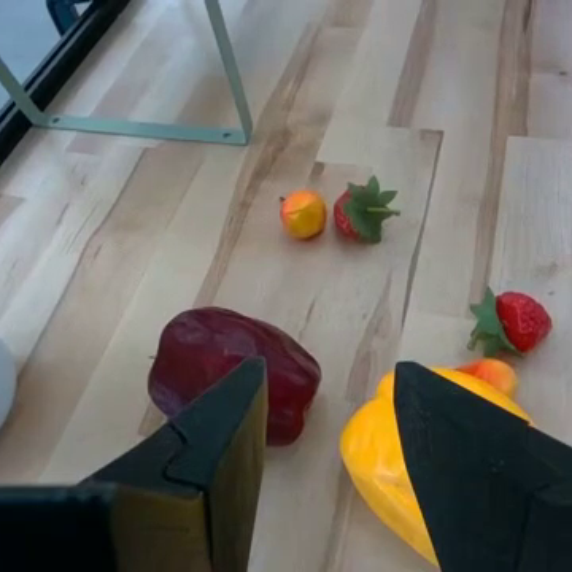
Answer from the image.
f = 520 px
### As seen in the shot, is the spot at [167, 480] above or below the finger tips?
The spot at [167, 480] appears below the finger tips in the shot.

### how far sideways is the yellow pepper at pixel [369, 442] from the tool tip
2.4 centimeters to the right, more or less.

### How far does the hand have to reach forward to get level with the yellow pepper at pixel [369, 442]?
Roughly 7.8 centimeters ahead of the tips.

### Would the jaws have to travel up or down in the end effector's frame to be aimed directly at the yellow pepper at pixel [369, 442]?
Go down.

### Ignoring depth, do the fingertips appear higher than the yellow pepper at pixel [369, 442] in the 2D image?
Yes.

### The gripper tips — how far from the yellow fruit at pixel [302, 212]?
Approximately 22.7 centimeters.

